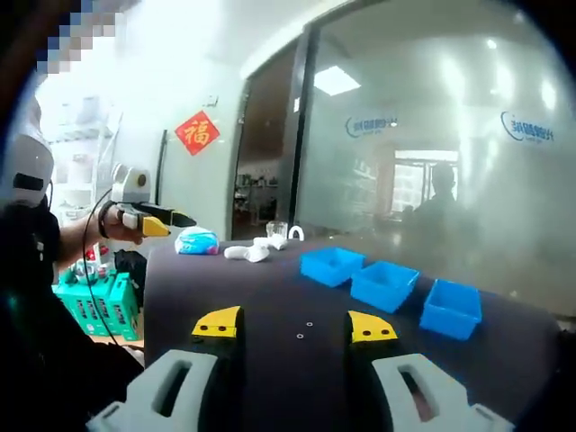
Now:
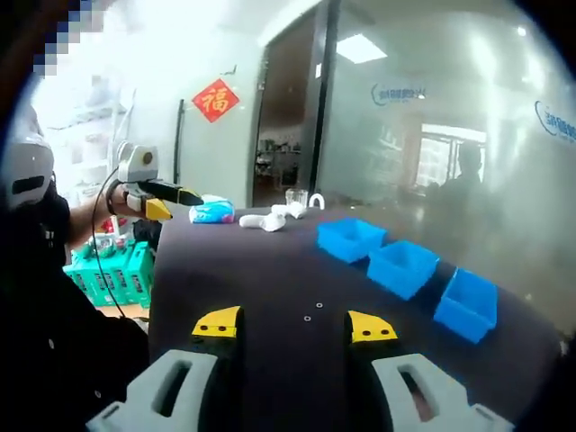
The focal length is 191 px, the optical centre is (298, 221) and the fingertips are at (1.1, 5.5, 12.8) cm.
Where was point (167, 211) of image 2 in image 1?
[166, 228]
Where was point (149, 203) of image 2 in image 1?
[147, 220]
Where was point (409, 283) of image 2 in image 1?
[391, 298]
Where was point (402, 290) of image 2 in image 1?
[386, 305]
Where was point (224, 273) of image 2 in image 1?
[214, 299]
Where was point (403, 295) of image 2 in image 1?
[387, 309]
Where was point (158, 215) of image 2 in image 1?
[156, 232]
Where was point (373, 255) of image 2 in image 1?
[355, 276]
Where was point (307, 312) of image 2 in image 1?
[299, 330]
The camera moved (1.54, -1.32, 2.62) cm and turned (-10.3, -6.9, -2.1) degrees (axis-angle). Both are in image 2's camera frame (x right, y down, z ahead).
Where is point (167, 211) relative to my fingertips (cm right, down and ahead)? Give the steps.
Match in image 1: (166, 228)
Lens distortion: too large to triangulate
Depth by eye ~ 21.4 cm
Right of the camera ~ -17.6 cm
Down from the camera ~ -1.3 cm
Offset = (right, down, depth) - fingertips = (-17.6, -1.3, 21.4) - (1.1, 5.5, 12.8) = (-18.7, -6.8, 8.6) cm
If I closed now, would that point be between the fingertips? no
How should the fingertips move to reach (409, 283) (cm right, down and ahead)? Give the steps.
Match in image 1: (391, 298)
Lens distortion: too large to triangulate
Depth by eye ~ 28.6 cm
Right of the camera ~ 19.7 cm
Down from the camera ~ 10.9 cm
Offset = (right, down, depth) - fingertips = (19.7, 10.9, 28.6) - (1.1, 5.5, 12.8) = (18.6, 5.4, 15.8) cm
If I closed now, would that point be between the fingertips? no
